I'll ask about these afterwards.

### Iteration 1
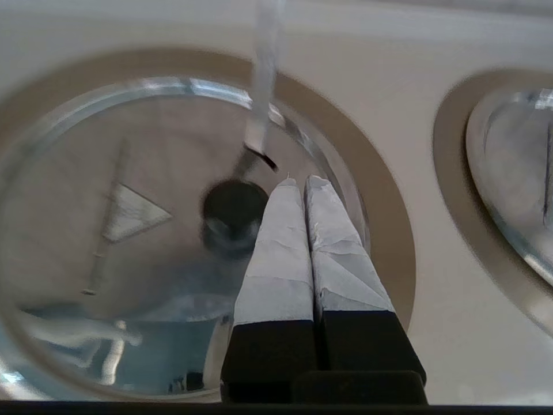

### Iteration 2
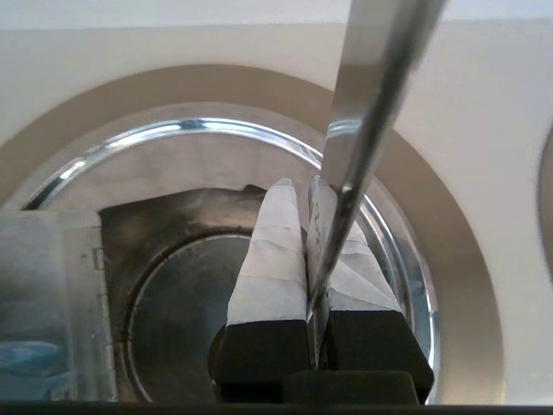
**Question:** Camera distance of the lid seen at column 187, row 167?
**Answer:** 0.231 m

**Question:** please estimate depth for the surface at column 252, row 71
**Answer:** 0.258 m

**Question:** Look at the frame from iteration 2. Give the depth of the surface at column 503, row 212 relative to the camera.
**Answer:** 0.233 m

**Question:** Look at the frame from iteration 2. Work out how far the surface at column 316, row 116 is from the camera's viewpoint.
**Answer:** 0.247 m

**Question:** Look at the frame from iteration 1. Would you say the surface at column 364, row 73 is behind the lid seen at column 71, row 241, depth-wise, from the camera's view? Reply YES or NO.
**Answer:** YES

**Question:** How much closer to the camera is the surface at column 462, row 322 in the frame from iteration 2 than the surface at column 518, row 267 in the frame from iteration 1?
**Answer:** 0.071 m

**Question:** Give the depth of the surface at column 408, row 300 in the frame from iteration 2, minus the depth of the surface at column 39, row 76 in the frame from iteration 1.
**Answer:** -0.066 m

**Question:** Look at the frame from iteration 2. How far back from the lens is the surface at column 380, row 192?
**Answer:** 0.229 m

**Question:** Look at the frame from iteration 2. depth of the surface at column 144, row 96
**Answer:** 0.247 m

